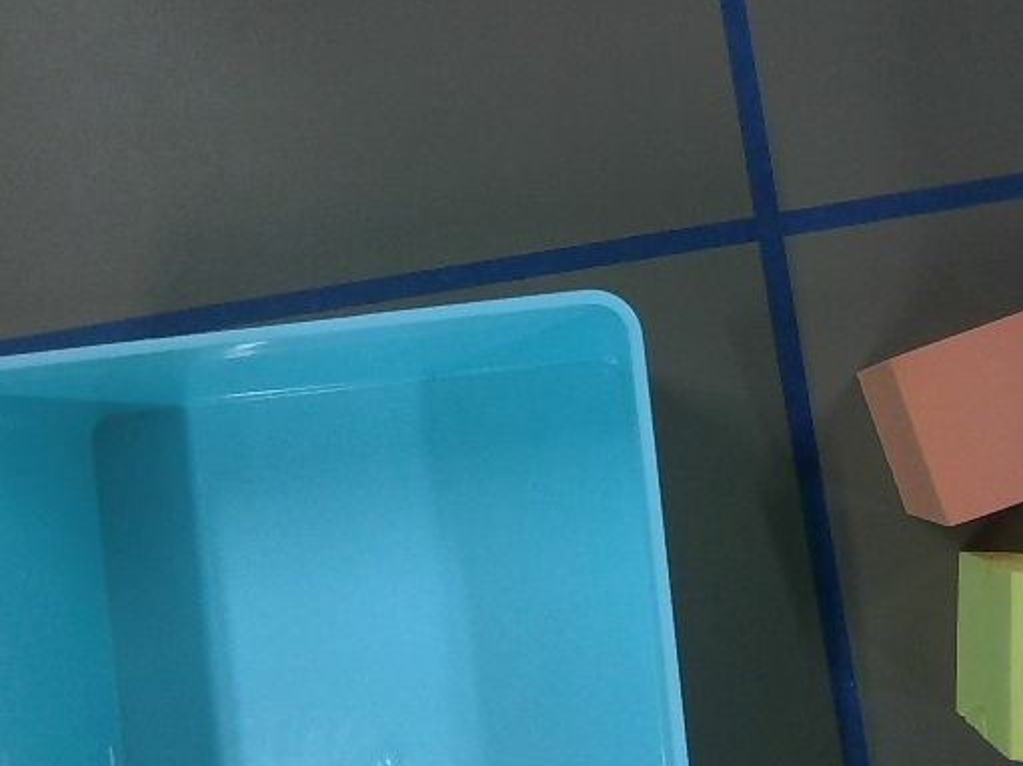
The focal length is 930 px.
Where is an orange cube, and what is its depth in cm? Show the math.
Position in the image: (989, 419)
Edges: (960, 335), (1019, 501)
Size in the image = √((1019 − 960)² + (501 − 335)²) = 176 px
Physical size ≈ 6.0 cm
Depth = focal length × physical size / size in the image = 930 × 6.0 / 176 = 31.7 cm
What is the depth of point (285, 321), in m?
0.385
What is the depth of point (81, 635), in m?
0.368
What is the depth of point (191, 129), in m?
0.386
